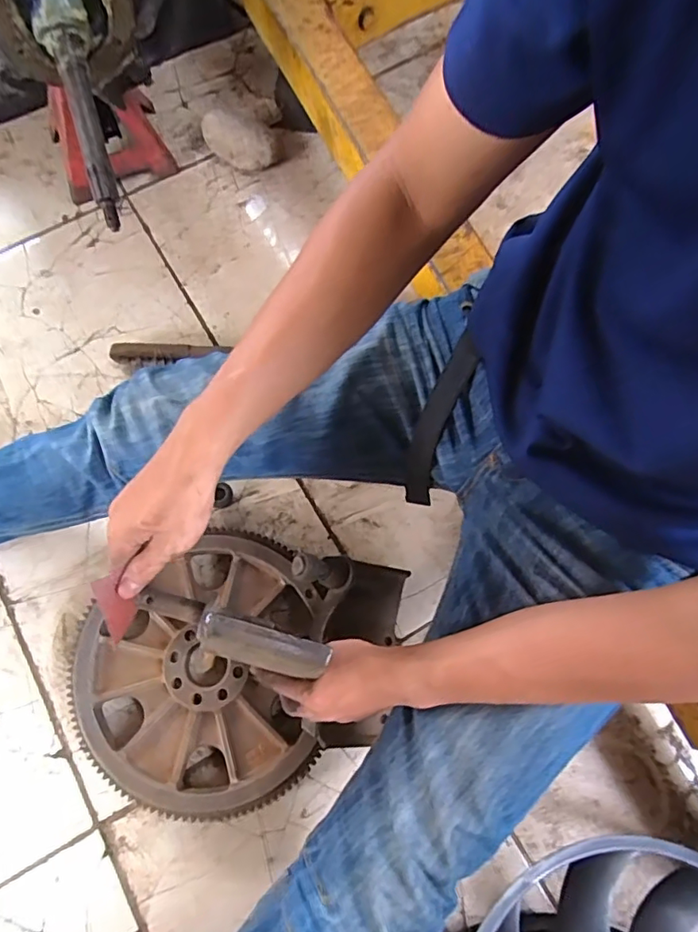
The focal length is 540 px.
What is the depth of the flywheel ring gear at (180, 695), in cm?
64.3
